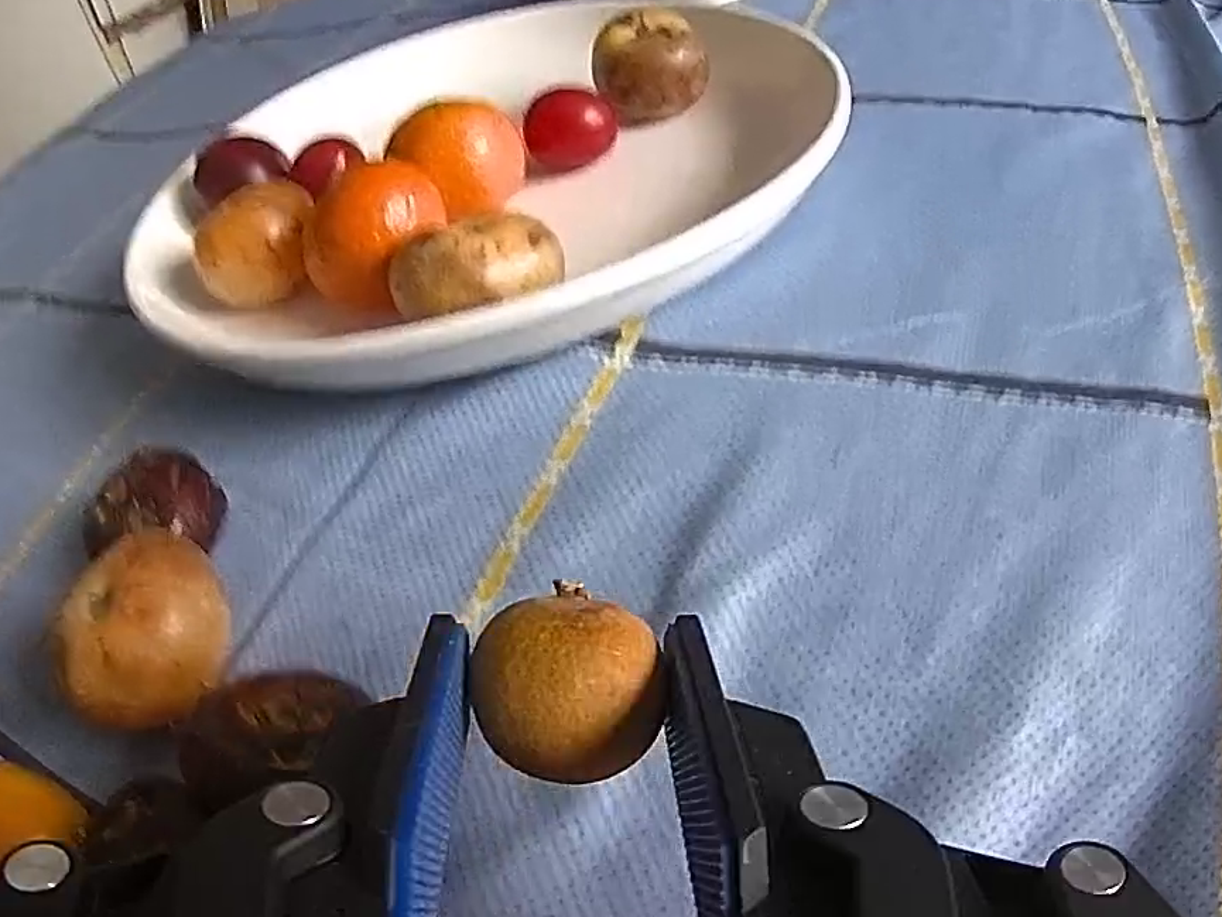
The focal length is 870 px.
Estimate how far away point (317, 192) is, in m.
0.295
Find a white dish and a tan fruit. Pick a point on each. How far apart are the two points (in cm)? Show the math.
White dish: pixel (684, 195), depth ≈ 27.6 cm
Tan fruit: pixel (565, 685), depth ≈ 11.1 cm
Difference in the image plane ≈ 11.5 cm
Depth difference = 27.6 − 11.1 = 16.5 cm
Straight-line distance = √(difference in the image plane² + depth difference²) = √(11.5² + 16.5²) = 20.1 cm
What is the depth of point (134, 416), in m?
0.267
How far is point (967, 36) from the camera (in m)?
0.351
